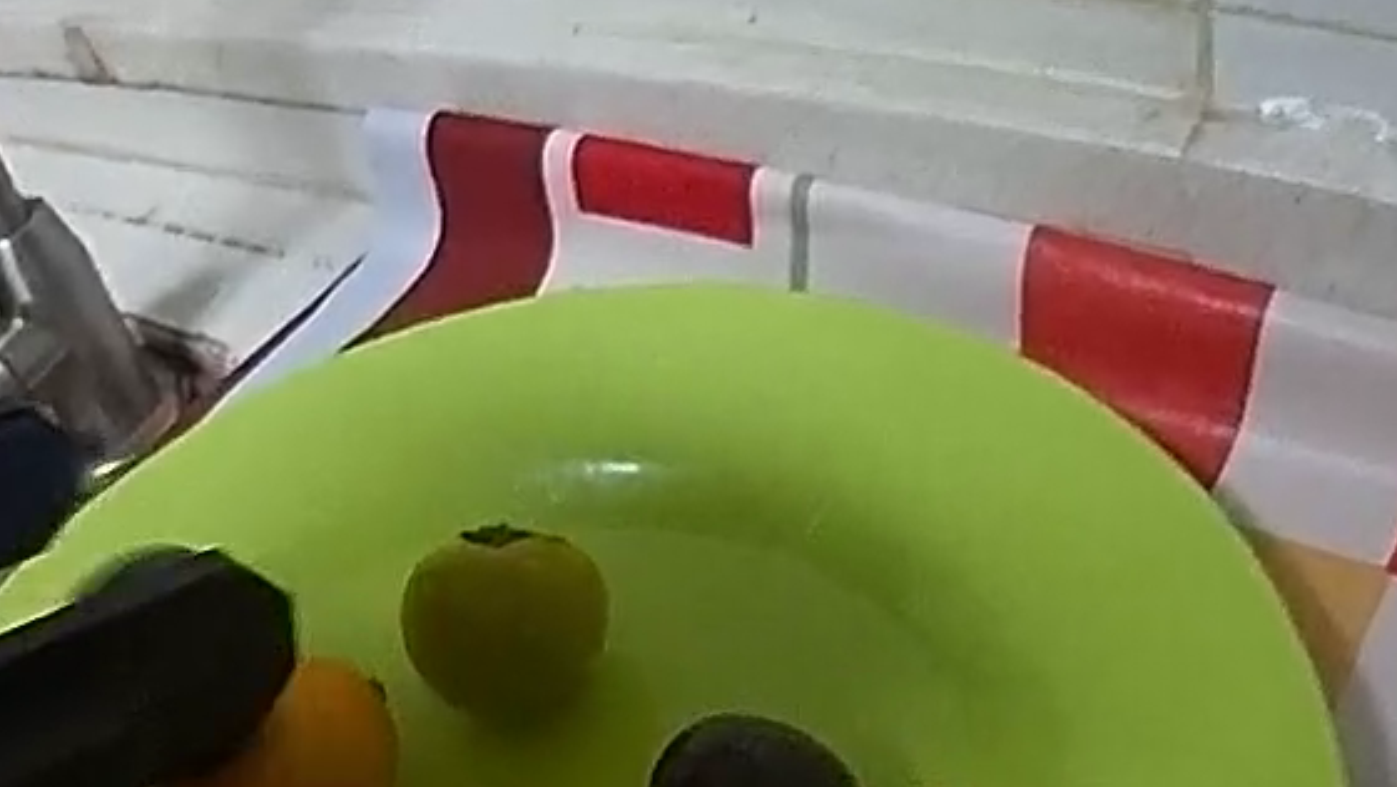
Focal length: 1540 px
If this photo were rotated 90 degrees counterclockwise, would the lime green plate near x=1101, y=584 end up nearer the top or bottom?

top

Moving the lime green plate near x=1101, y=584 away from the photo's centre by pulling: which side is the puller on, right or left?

right

